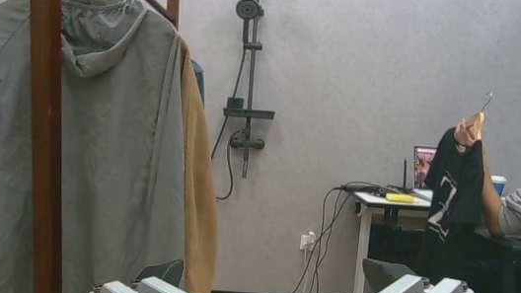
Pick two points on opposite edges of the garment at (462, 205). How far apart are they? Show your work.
Physical size ≈ 15.3 cm
Edges: (432, 202), (482, 208)
Apparent size = √((482 − 432)² + (208 − 202)²) = 50 px
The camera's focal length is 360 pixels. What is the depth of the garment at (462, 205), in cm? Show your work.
Depth = focal length × physical size ÷ apparent size = 360 × 15.3 ÷ 50 = 110.2 cm
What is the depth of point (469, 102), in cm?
195.5
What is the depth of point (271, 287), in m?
2.076
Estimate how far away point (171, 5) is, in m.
1.216
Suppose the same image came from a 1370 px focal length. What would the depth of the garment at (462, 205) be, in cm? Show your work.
Depth = focal length × physical size ÷ apparent size = 1370 × 15.3 ÷ 50 = 419.2 cm
